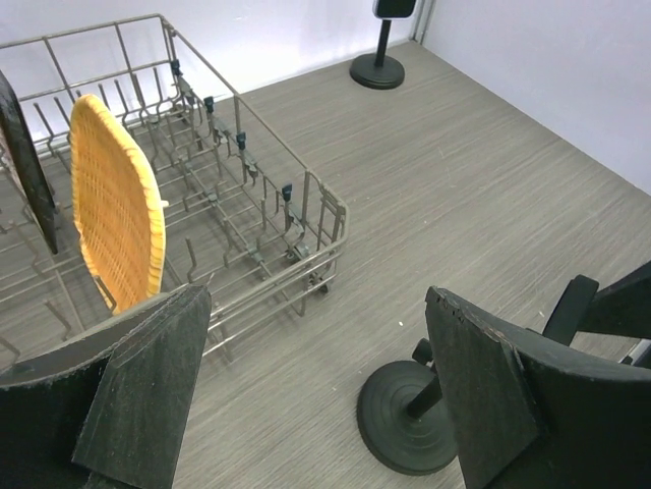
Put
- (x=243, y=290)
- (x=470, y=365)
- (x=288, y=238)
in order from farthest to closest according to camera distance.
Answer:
(x=288, y=238)
(x=243, y=290)
(x=470, y=365)

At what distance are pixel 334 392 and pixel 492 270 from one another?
27.4cm

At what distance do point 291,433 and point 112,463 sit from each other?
13.66 inches

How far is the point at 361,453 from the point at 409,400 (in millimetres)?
70

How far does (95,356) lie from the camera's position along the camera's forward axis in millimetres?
80

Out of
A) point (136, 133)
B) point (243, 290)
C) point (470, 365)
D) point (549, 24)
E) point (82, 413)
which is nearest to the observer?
point (82, 413)

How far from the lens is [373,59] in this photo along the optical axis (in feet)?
2.685

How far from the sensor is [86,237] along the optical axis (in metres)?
0.440

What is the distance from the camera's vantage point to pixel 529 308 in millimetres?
508

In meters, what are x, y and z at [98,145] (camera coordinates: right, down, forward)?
(-0.211, -0.094, 0.366)

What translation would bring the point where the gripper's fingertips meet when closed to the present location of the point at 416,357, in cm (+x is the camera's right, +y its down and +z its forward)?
(7.3, 6.7, 15.7)

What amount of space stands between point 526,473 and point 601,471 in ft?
0.072

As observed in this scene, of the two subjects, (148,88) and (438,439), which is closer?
(438,439)

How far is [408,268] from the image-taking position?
1.735ft

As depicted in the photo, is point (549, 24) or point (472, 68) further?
point (472, 68)

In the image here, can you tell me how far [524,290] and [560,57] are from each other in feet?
1.543

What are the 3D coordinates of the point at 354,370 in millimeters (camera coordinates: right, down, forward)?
(31, 136, 440)

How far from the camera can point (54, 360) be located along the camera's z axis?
0.079 metres

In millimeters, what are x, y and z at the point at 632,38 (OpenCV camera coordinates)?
(482, -328, 624)

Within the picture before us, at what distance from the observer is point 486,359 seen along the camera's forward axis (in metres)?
0.096

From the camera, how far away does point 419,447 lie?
0.380 metres

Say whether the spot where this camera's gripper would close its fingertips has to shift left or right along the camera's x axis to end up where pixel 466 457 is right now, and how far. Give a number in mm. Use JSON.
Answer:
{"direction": "right", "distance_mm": 42}

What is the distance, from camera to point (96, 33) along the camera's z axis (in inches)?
21.35

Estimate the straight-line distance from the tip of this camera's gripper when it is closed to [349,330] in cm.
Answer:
33.0

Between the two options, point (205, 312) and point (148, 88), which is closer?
point (205, 312)

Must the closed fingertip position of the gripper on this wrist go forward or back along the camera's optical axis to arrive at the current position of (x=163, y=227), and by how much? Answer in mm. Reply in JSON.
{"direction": "forward", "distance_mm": 138}

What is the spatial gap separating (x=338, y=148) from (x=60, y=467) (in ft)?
2.074
